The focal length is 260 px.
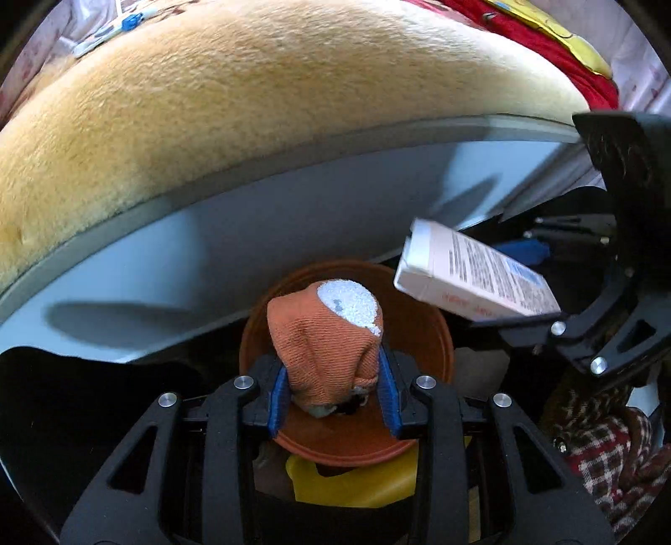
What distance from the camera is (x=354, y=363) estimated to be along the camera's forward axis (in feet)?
0.306

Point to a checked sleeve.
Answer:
[599,452]

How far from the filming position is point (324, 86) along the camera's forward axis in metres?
0.083

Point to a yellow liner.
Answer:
(357, 486)

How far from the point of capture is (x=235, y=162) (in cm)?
9.3

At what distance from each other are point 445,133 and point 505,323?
0.399ft

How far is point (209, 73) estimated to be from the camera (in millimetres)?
61

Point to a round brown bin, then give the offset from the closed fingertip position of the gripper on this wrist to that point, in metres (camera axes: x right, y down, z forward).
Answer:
(440, 335), offset (0.125, 0.041, 0.156)

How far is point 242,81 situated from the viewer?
2.70 inches

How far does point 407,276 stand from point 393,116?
0.078m

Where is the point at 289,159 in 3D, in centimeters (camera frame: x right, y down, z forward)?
(-2.2, -5.2, 10.9)

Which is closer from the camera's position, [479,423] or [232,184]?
[479,423]

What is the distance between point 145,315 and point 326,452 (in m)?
0.246

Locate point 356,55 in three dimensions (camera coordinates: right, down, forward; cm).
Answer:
(0.8, -8.9, 7.7)

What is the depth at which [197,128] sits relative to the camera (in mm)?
72

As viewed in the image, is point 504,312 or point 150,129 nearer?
point 150,129

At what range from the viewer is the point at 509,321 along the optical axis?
0.097 m

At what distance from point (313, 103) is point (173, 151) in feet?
0.188

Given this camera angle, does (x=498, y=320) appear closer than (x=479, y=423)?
No

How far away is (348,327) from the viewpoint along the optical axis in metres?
0.098
